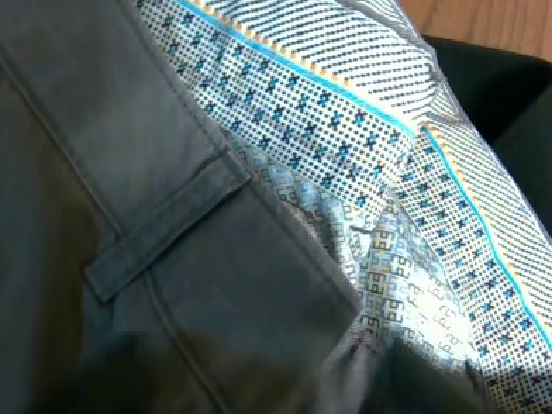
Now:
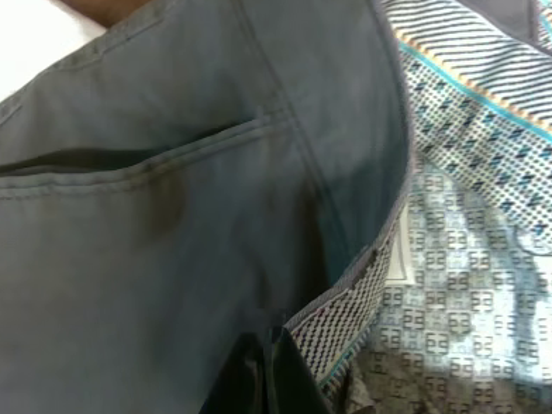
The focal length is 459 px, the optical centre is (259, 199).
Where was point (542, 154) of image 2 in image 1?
[288, 84]
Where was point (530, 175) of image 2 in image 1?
[280, 107]
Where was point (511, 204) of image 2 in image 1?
[268, 141]
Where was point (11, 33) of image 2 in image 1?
out of view
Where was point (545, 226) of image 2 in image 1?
[299, 158]
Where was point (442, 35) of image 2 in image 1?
out of view
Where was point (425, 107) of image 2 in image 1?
[177, 45]
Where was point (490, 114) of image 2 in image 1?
[239, 46]
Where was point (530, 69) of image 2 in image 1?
out of view
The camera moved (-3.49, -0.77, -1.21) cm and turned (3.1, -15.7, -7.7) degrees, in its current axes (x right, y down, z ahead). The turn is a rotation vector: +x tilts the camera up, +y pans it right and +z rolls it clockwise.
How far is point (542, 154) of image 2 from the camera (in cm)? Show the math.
In image 1: (288, 84)
Lens distortion: small
With the camera's turn undone = (288, 84) rotated by (-3.1, 15.7, 7.7) degrees = (433, 118)
Shift in x = 433 - 542 = -109 px
Pixels from centre = 433 - 259 = 174 px
Depth = (focal length * move right - pixels from centre * move ahead) / shift = (459 * (-3.49) - 174 * (-1.21)) / (-109) = (-1601.91 - (-210.54)) / (-109) = -1391.37 / (-109) = 12.8 cm
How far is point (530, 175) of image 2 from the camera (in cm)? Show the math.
In image 1: (280, 107)
Lens distortion: small
With the camera's turn undone = (280, 107) rotated by (-3.1, 15.7, 7.7) degrees = (421, 141)
Shift in x = 421 - 530 = -109 px
Pixels from centre = 421 - 259 = 162 px
Depth = (focal length * move right - pixels from centre * move ahead) / shift = (459 * (-3.49) - 162 * (-1.21)) / (-109) = (-1601.91 - (-196.02)) / (-109) = -1405.89 / (-109) = 12.9 cm
